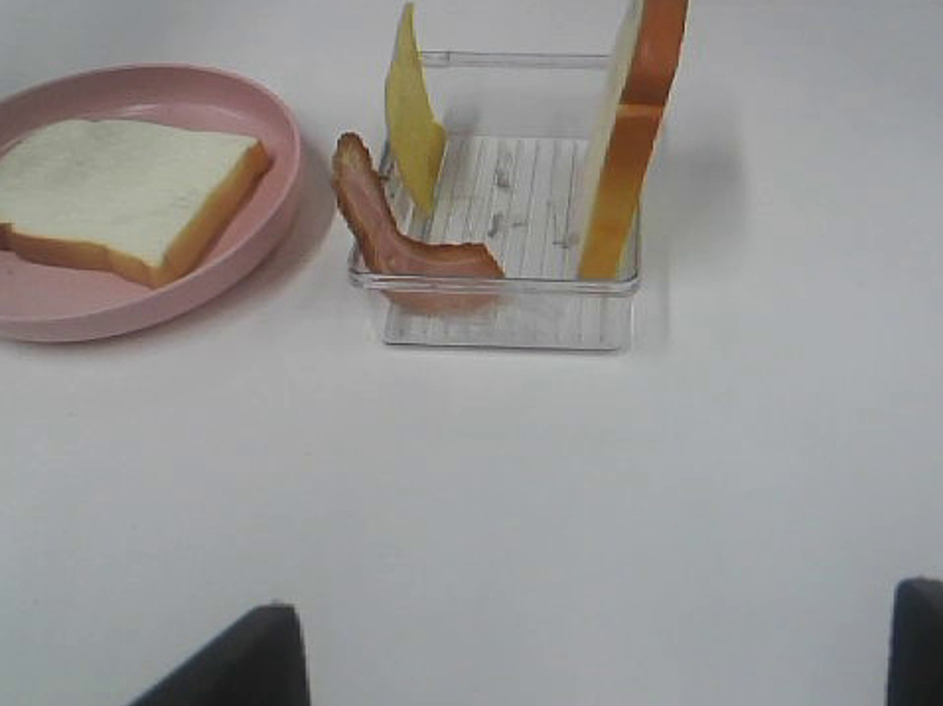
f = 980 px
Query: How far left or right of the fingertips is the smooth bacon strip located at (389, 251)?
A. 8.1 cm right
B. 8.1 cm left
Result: B
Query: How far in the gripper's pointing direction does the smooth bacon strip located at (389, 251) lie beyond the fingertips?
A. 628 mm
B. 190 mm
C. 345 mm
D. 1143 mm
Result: C
